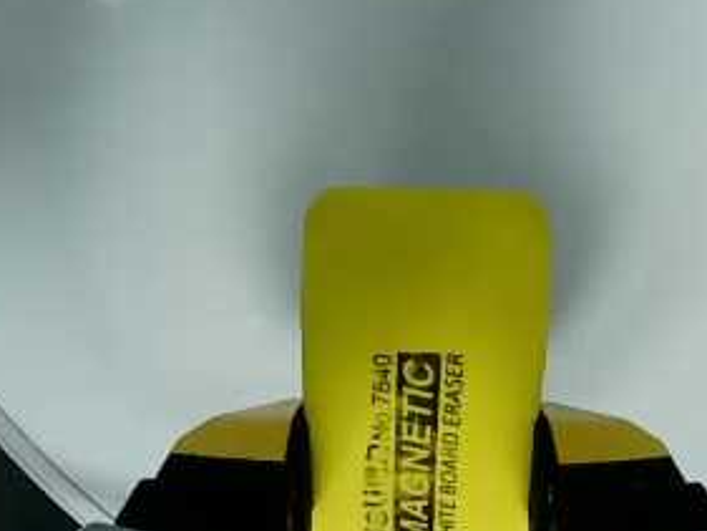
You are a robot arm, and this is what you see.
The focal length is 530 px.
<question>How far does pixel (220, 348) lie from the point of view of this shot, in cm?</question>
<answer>about 16.9 cm</answer>
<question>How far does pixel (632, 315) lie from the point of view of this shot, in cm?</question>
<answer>about 15.2 cm</answer>
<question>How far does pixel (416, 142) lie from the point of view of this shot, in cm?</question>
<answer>about 15.7 cm</answer>
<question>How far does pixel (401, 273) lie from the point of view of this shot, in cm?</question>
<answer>about 9.6 cm</answer>
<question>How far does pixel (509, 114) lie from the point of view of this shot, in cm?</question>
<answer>about 15.2 cm</answer>
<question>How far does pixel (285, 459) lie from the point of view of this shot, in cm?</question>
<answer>about 8.6 cm</answer>
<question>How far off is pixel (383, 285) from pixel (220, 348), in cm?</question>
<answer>about 9.0 cm</answer>
